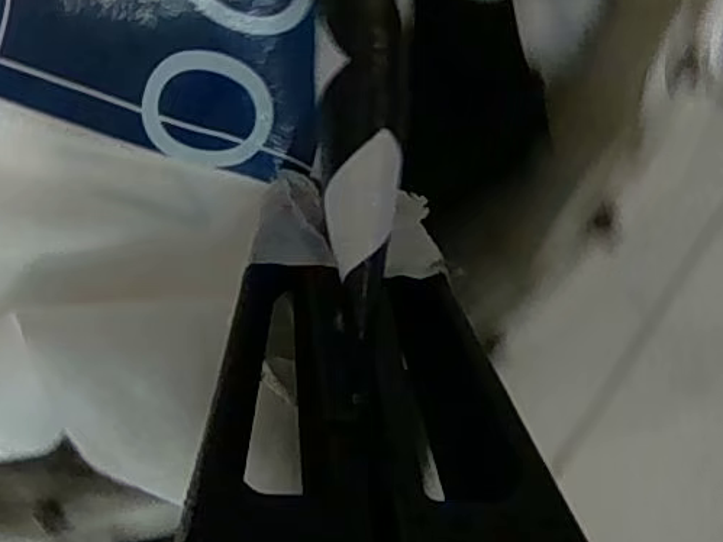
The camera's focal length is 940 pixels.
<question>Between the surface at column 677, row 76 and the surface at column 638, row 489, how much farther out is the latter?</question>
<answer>45.7 centimetres</answer>
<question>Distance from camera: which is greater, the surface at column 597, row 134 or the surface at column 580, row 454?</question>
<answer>The surface at column 580, row 454</answer>
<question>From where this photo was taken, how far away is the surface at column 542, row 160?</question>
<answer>24.1 centimetres</answer>
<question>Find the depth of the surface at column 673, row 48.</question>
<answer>22.4 centimetres</answer>
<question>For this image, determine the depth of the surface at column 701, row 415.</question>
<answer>66.3 centimetres</answer>
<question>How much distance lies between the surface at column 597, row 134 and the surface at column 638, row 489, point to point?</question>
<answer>50.3 centimetres</answer>
